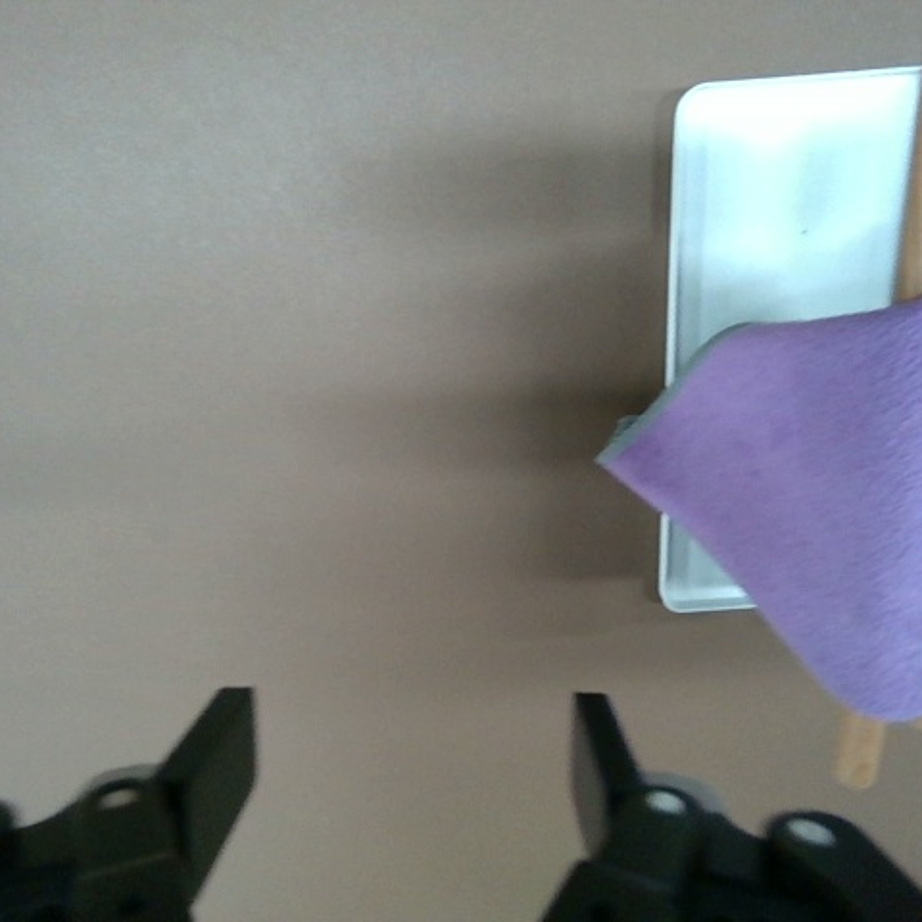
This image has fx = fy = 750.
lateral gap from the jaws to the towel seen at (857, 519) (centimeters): 12.8 to the right
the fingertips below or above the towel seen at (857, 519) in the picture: below
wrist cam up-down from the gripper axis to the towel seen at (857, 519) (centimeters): 4.2 up
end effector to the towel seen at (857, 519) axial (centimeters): 6.0
